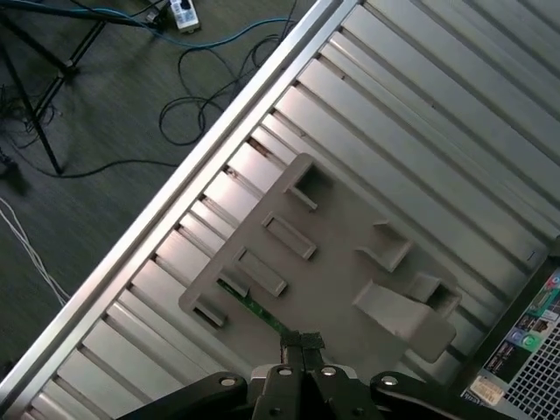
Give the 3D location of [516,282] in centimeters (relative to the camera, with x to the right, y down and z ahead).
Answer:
(25.8, 7.3, 37.2)

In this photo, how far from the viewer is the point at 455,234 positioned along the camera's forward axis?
372mm

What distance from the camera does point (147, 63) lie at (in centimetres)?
120.8

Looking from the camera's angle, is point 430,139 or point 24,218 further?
point 24,218

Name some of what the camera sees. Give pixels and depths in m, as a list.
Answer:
- floor (79,114): 1.194 m
- grey holder block (337,262): 0.360 m

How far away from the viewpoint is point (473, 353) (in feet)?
1.153

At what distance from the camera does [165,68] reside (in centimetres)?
121.0

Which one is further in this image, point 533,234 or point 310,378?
point 533,234

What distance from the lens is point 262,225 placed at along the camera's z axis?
35.8cm

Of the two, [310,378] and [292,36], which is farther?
[292,36]

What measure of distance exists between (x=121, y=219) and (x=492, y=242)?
111.6 centimetres

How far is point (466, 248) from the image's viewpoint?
37.2cm

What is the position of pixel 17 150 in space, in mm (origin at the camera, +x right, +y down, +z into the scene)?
(-902, -225, 1182)

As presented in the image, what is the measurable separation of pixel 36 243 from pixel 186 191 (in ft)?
3.593

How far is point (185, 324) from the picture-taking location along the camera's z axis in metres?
0.361

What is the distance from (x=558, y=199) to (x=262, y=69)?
13.93 inches

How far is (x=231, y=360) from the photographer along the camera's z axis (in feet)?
1.181

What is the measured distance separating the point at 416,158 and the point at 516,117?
0.402 feet
